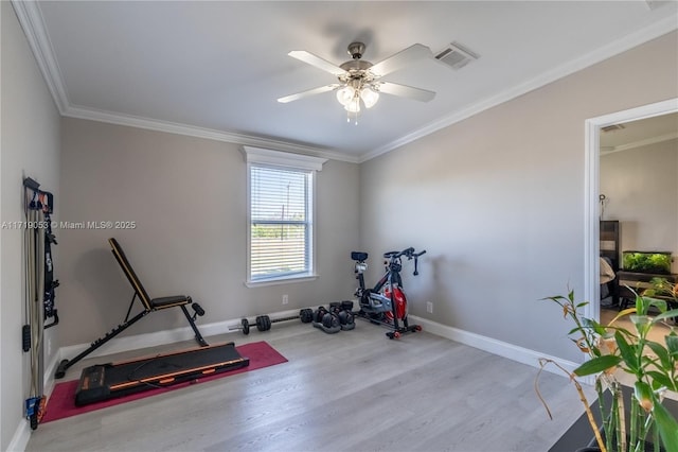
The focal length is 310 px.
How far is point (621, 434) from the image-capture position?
0.72m

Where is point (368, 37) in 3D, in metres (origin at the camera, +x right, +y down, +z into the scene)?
(0.20, -1.30, 2.17)

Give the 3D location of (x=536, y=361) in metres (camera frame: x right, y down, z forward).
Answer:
(1.84, 1.26, 2.91)

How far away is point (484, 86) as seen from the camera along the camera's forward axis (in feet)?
9.64

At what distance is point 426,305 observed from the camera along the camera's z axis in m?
4.00

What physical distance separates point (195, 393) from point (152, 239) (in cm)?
187

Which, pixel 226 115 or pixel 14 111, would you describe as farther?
pixel 226 115

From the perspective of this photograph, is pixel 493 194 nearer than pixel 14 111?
No

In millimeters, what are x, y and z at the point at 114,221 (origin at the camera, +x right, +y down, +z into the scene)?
(-2434, -52, 3400)

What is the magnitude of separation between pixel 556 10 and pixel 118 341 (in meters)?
4.77

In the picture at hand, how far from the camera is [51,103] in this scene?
2.71m

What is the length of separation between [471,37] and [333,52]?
3.25 feet

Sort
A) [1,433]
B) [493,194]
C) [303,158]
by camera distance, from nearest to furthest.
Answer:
[1,433] → [493,194] → [303,158]

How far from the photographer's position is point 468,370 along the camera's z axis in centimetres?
287

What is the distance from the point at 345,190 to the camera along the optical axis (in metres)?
5.11

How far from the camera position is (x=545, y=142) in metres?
2.86

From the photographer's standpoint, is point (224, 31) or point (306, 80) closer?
point (224, 31)

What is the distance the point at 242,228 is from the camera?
416cm

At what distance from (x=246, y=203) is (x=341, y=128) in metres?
1.59

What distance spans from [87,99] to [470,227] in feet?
13.5

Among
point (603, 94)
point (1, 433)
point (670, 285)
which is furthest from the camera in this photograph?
point (603, 94)

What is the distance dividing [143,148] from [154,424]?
2824 mm

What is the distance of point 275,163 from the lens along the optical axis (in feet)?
14.4
